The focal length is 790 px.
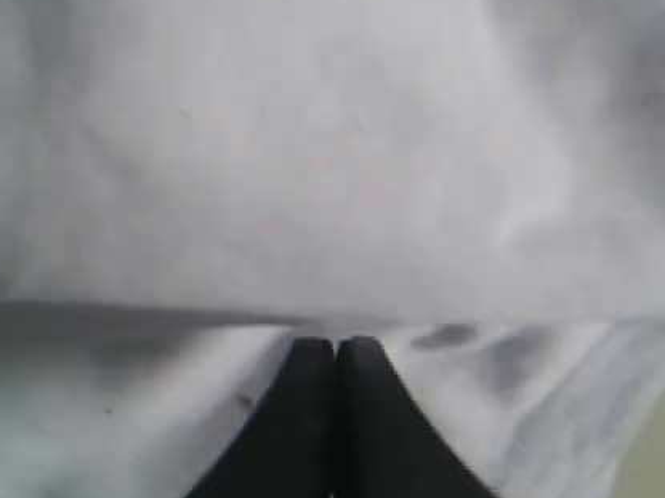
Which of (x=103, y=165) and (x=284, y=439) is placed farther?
(x=103, y=165)

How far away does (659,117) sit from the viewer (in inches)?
5.59

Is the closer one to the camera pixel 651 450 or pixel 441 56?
pixel 441 56

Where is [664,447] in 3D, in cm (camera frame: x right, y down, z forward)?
(8.8, 5.2, 21.7)

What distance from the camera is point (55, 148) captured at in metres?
0.107

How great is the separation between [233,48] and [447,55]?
0.110ft

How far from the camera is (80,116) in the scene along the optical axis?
0.344 feet

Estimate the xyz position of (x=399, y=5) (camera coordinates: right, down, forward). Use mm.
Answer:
(10, -35, 111)

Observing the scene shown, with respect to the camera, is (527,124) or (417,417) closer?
(417,417)

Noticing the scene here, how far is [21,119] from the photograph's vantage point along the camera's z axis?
10.4 cm

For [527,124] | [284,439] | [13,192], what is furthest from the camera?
[527,124]

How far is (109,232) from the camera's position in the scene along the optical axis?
0.381 feet

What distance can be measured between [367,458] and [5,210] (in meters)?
0.061

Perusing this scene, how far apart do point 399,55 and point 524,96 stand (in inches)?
1.04

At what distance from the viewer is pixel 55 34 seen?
98 millimetres

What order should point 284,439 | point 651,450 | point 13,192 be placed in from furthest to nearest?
1. point 651,450
2. point 13,192
3. point 284,439

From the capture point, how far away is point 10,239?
112 mm

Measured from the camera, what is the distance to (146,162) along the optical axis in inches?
4.40

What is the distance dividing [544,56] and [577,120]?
0.015m

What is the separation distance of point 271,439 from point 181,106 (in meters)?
0.047

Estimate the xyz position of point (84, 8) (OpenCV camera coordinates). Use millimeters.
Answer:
(-31, -30, 96)

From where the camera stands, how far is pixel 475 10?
11.7cm

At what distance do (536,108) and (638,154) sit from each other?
0.026 meters
